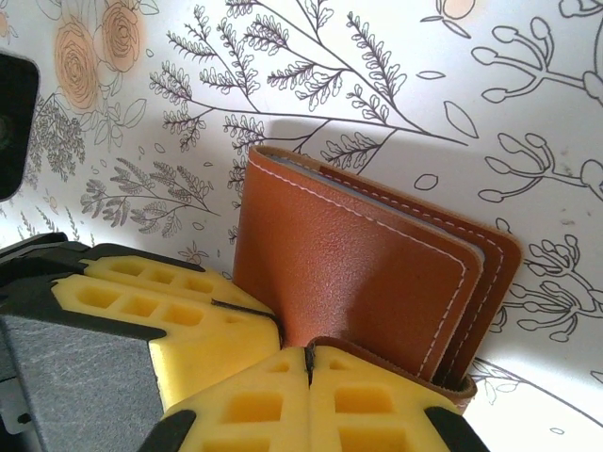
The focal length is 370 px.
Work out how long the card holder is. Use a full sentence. The longest measurement of the card holder is around 3.0 inches.
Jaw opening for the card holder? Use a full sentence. The card holder measures 1.7 inches across.
